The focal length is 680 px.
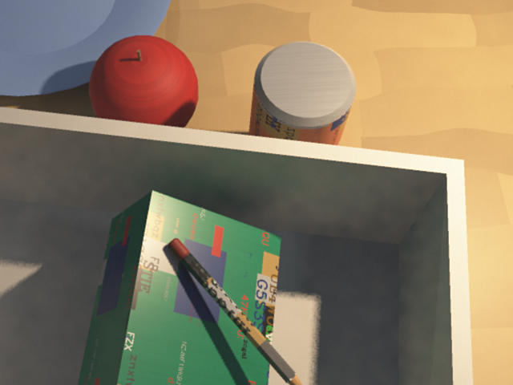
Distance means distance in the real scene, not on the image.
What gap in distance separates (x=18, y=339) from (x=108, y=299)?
3.92 inches

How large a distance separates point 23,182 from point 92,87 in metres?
0.09

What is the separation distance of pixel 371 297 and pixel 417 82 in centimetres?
20.2

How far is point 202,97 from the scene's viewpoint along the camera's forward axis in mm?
568

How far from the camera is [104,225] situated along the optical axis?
0.51m

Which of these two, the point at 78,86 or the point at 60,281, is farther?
the point at 78,86

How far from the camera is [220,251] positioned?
42.7cm

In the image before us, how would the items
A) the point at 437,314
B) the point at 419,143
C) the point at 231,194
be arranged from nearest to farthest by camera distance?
the point at 437,314
the point at 231,194
the point at 419,143

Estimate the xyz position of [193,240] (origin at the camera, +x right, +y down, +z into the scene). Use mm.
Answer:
(-39, 29, 418)

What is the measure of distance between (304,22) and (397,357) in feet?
0.99

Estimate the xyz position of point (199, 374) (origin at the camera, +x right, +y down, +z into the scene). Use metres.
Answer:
(-0.033, 0.105, 0.392)

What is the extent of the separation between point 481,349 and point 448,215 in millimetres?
142

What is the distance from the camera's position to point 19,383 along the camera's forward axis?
0.46 m

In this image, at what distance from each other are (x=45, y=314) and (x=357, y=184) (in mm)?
235

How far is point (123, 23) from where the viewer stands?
0.58 meters

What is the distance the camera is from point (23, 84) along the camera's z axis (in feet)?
1.79

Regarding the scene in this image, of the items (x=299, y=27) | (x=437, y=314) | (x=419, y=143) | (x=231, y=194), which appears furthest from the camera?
(x=299, y=27)

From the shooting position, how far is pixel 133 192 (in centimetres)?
48.2

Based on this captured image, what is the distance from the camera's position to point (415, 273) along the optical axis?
0.46 m

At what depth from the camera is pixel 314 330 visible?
0.48m

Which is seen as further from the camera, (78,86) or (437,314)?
(78,86)

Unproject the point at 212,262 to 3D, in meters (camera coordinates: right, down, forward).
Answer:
(-0.027, 0.043, 0.421)
